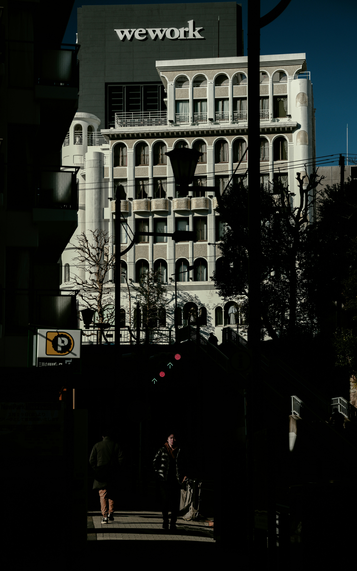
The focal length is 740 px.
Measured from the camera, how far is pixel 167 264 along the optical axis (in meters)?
64.7

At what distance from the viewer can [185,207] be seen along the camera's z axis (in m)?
65.8

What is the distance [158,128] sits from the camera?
6606 centimetres

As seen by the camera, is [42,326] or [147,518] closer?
[147,518]

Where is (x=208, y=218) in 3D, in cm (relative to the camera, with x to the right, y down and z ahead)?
(269, -590, 6562)

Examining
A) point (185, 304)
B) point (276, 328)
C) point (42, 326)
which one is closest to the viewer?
point (42, 326)

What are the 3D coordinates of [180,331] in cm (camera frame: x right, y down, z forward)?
(11, 258, 4209)

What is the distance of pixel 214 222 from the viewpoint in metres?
65.6

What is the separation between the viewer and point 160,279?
6338 cm

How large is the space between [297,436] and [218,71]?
156ft

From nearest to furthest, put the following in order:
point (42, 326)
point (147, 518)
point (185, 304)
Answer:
point (147, 518) < point (42, 326) < point (185, 304)

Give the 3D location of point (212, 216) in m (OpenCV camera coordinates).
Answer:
(2.96, -6.08, 65.56)

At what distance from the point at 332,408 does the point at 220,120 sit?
135ft

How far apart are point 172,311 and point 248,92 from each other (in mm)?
54290

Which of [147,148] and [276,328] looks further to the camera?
[147,148]

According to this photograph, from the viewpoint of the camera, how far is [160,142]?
66.7m

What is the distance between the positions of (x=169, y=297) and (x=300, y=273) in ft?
68.6

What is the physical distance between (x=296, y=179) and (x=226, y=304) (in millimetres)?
15353

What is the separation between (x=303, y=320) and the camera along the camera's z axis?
141 ft

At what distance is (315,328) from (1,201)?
2756cm

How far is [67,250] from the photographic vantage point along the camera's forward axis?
231 feet

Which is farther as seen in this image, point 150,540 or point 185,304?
point 185,304

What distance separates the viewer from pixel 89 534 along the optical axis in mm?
11539
